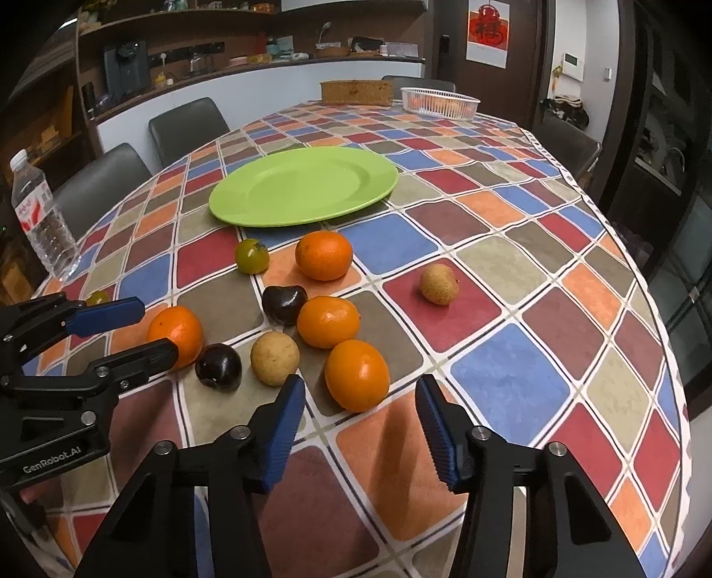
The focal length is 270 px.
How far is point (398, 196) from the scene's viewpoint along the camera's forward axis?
28.7 centimetres

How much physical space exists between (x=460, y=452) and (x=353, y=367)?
6.9cm

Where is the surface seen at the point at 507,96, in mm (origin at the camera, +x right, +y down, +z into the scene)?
(1213, -1730, 1508)

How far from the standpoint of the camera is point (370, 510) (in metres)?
0.104

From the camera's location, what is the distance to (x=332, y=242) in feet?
0.588

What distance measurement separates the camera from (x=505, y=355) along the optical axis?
15.8 centimetres

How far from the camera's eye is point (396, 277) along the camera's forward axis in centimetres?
20.2

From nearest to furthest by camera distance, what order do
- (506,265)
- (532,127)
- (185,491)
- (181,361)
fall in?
(185,491) → (181,361) → (506,265) → (532,127)

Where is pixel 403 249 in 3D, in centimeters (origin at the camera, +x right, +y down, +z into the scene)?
(3.6, -4.7, 22.4)

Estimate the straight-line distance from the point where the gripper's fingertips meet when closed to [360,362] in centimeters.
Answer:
1.0

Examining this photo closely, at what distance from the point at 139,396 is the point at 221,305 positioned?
94 millimetres

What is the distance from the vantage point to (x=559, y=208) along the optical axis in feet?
0.987

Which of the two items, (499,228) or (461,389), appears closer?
(461,389)

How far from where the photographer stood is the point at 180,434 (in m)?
0.123

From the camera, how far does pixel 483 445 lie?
6.9cm

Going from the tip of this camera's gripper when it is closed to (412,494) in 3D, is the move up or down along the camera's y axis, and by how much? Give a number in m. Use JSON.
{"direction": "down", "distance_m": 0.054}

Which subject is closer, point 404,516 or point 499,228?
point 404,516

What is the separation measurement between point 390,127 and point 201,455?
0.648 m

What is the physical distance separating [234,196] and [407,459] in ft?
1.016

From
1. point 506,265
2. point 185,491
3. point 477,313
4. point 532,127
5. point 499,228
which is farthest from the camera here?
point 532,127

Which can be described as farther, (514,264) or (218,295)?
(514,264)

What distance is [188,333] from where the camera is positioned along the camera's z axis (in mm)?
140

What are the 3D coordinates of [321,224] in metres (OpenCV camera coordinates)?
(-0.037, -0.077, 0.249)

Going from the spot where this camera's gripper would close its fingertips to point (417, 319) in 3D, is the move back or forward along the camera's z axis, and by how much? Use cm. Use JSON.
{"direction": "forward", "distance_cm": 4.8}

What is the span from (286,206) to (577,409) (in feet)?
1.023

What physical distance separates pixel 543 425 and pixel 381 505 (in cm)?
10.3

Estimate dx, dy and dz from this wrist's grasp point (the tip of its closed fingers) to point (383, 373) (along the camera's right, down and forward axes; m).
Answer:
(0.010, -0.004, 0.001)
